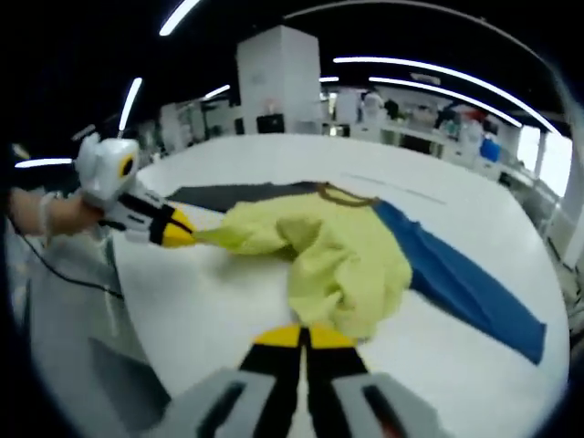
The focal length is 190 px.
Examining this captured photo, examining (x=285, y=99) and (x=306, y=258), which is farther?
(x=285, y=99)

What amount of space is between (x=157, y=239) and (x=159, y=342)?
126 millimetres

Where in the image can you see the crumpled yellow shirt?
(338, 255)

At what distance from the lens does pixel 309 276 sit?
0.18 meters

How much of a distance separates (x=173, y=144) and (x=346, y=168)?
19.198ft

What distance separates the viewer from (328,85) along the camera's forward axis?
4529 mm

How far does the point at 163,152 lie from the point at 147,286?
232.99 inches

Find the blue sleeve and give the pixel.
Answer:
(465,283)

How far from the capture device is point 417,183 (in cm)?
46.3

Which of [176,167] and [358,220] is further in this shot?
[176,167]

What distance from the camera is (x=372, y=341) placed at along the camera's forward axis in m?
0.16

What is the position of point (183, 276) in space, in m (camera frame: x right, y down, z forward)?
(-0.169, 0.059, 0.235)

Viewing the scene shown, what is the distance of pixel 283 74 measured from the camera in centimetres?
195.6

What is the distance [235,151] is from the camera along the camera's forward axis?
0.90 m

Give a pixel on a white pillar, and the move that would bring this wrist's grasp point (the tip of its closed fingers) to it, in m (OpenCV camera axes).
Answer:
(278,78), offset (-0.326, -2.302, 1.889)

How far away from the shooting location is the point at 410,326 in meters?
0.16

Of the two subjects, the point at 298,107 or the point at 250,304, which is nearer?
the point at 250,304

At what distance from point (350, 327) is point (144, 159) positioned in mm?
5844

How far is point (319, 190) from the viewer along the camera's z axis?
1.360 feet

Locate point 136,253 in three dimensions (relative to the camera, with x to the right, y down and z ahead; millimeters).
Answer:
(-333, 35, 280)
